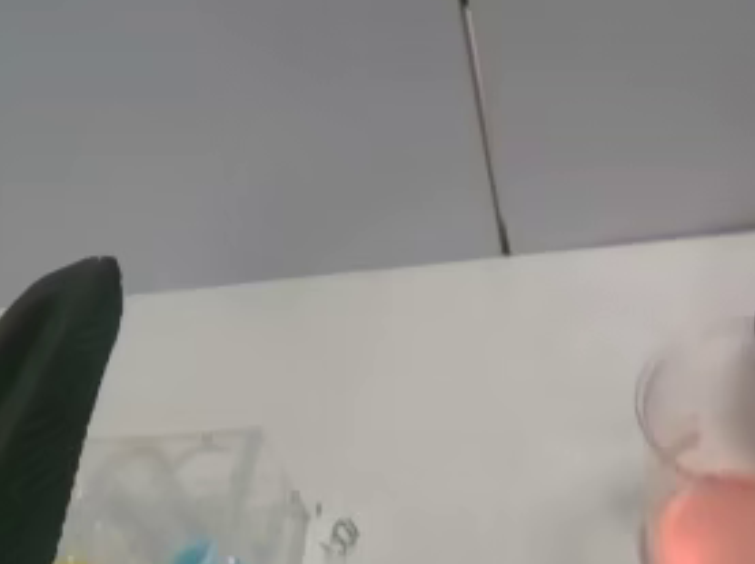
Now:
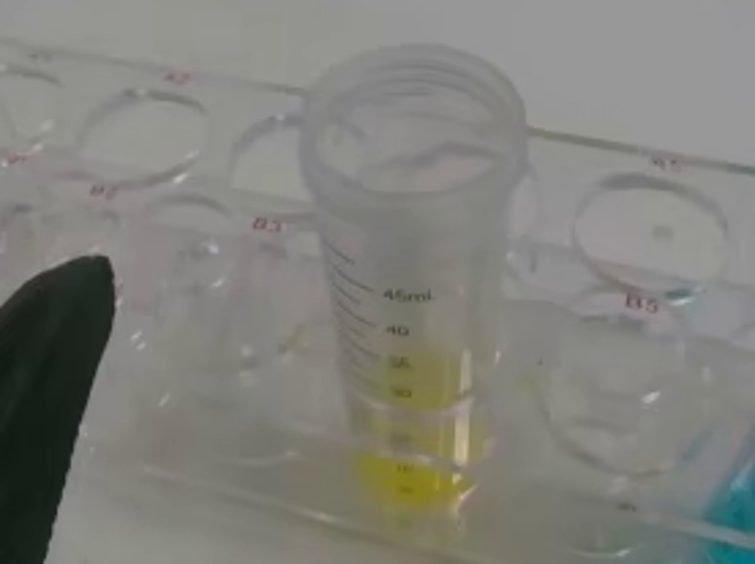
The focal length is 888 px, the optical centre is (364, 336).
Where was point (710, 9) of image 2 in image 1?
[271, 303]
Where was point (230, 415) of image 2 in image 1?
out of view
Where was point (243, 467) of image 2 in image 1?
out of view
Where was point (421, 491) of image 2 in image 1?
out of view
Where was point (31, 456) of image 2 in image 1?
on the gripper
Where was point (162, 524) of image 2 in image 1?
out of view
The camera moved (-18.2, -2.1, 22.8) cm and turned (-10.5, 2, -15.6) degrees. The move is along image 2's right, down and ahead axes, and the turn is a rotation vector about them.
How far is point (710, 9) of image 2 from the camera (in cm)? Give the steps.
Match in image 1: (271, 303)
Lens distortion: small
With the camera's turn undone = (271, 303) rotated by (10.5, -2, 15.6) degrees = (272, 109)
Disparity in x = 272 − 710 = -438 px
Pixels from centre = 272 − 364 = -92 px
Depth = (focal length × move right − pixels from centre × move ahead) ÷ disparity = (888 × (-18.2) − (-92) × 22.8) ÷ (-438) = (-16161.6 − (-2097.6)) ÷ (-438) = -14064 ÷ (-438) = 32.1 cm
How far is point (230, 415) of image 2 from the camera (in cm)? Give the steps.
Match in image 1: out of view, so can't triangulate
Depth by eye ≈ 22.2 cm
